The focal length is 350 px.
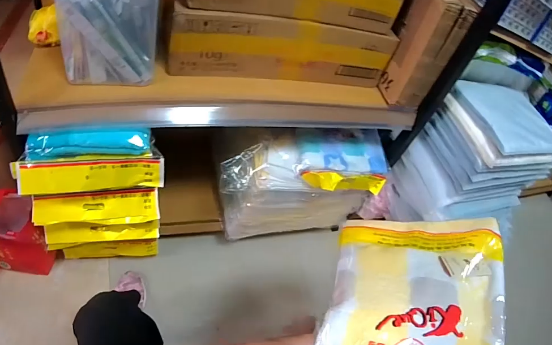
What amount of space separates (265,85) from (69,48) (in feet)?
1.304

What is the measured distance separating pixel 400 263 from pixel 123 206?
0.548m

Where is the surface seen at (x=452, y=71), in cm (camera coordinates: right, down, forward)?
(39.9, -22.8, 69.0)

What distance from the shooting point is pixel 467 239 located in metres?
0.417

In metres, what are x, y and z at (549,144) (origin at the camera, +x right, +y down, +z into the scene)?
(0.764, -0.083, 0.743)

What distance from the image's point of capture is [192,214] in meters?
1.008

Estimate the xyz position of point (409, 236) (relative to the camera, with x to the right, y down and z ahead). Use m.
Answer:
(0.184, 0.086, 0.449)

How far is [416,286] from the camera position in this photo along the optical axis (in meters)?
0.356

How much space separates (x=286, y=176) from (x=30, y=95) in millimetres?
595

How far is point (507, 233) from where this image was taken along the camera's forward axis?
1006mm

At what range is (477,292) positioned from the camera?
0.359m

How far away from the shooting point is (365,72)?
75.1 cm

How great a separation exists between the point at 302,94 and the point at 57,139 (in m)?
0.510

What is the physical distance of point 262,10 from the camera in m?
0.566

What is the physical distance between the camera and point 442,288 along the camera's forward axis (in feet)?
1.167

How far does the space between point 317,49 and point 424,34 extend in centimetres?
22.6

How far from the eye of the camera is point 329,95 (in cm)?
77.6
